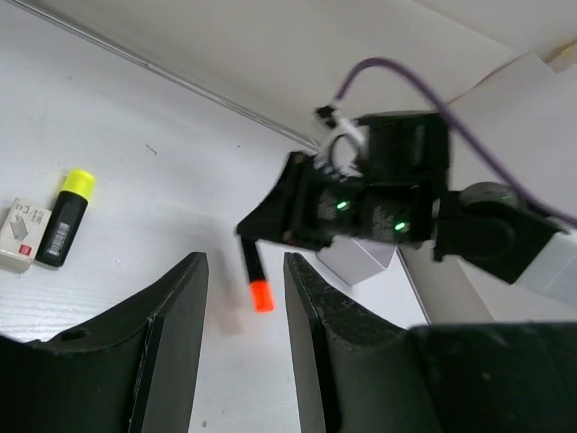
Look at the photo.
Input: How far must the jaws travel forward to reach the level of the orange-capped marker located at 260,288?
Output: 13.0 cm
